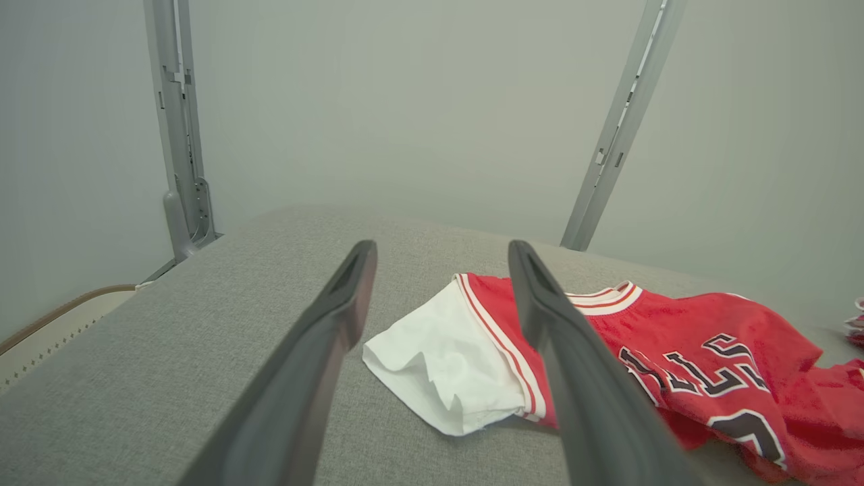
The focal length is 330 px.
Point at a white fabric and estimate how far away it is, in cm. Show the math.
Location: (433, 356)
Endpoints: (401, 400), (491, 342)
Size in pixels = √((491 - 401)² + (400 - 342)²) = 107 px
Physical size ≈ 8.9 cm
Depth = focal length · physical size / size in pixels = 330 · 8.9 / 107 = 27.4 cm
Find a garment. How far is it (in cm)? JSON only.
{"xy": [718, 360], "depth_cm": 24.8}
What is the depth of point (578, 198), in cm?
81.0
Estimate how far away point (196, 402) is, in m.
0.222
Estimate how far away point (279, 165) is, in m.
0.842
